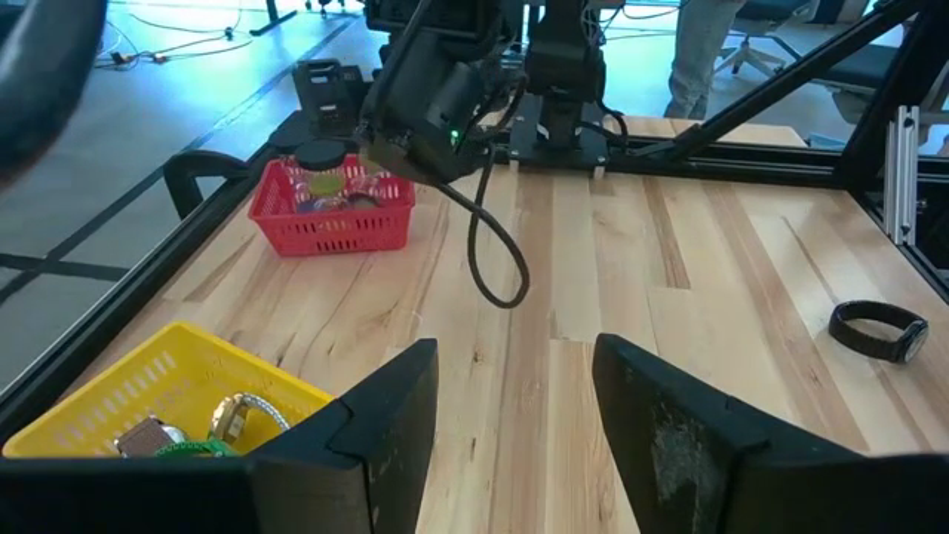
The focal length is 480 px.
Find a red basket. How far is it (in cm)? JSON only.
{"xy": [337, 217], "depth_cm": 44.6}
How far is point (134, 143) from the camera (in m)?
2.561
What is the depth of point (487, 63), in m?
0.281
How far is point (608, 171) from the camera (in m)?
0.616
